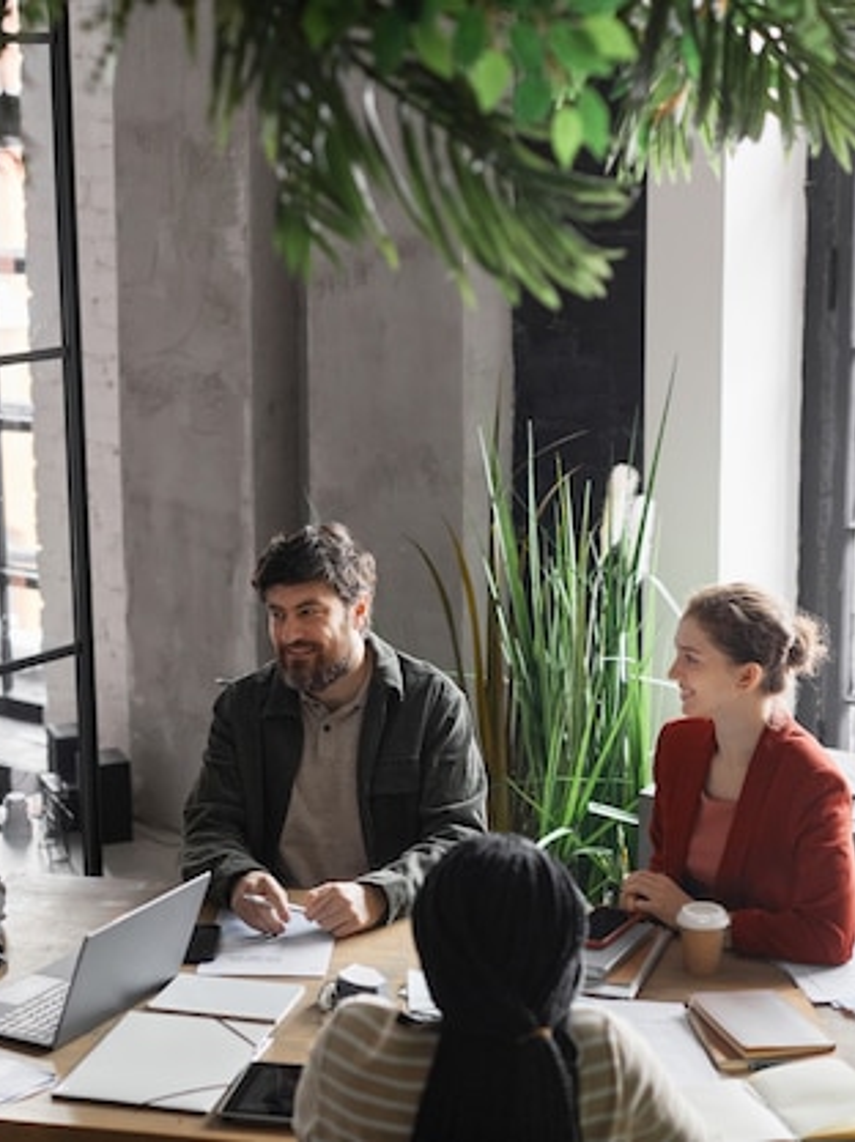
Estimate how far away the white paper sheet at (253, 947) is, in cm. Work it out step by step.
Edges: (197, 966), (329, 965)
Real size parallel to the image plane ~ 20.1 cm
Size in pixels = sqrt((329 - 197)**2 + (966 - 965)**2) = 132 px
Focal length ~ 2260 px
Distance = focal length * real size / size in pixels = 2260 * 20.1 / 132 = 344.1 cm
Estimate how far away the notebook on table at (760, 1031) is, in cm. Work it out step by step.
Edges: (686, 1004), (836, 1046)
Real size parallel to the image plane ~ 21.4 cm
Size in pixels = sqrt((836 - 686)**2 + (1046 - 1004)**2) = 156 px
Distance = focal length * real size / size in pixels = 2260 * 21.4 / 156 = 310.0 cm
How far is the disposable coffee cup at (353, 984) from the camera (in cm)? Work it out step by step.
Edges: (318, 1002), (387, 982)
Real size parallel to the image plane ~ 10.4 cm
Size in pixels = sqrt((387 - 318)**2 + (1002 - 982)**2) = 72 px
Distance = focal length * real size / size in pixels = 2260 * 10.4 / 72 = 326.4 cm
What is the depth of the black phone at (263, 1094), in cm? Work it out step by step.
Edges: (214, 1112), (294, 1112)
Real size parallel to the image plane ~ 10.5 cm
Size in pixels = 294 - 214 = 80 px
Distance = focal length * real size / size in pixels = 2260 * 10.5 / 80 = 296.6 cm
